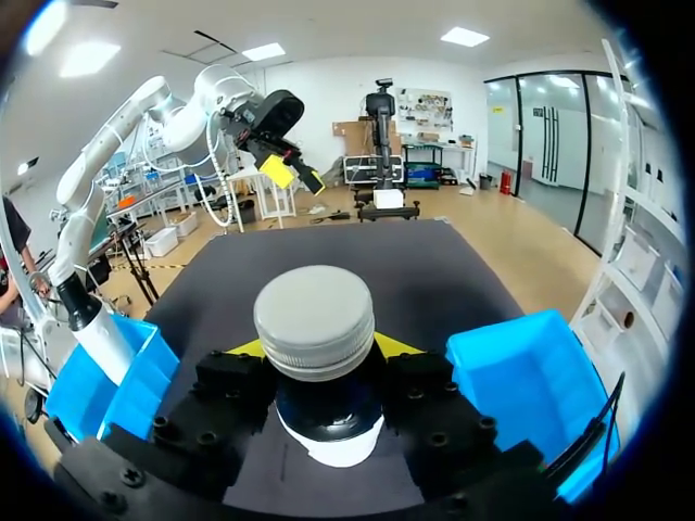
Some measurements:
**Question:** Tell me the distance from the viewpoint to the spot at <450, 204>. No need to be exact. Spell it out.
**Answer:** Nine feet.

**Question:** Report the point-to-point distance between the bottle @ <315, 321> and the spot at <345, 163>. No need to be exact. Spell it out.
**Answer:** Twelve feet.

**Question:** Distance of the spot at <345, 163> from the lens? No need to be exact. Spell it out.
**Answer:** Eleven feet.

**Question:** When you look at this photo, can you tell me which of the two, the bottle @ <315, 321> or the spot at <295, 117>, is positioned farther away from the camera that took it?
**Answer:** The spot at <295, 117>.

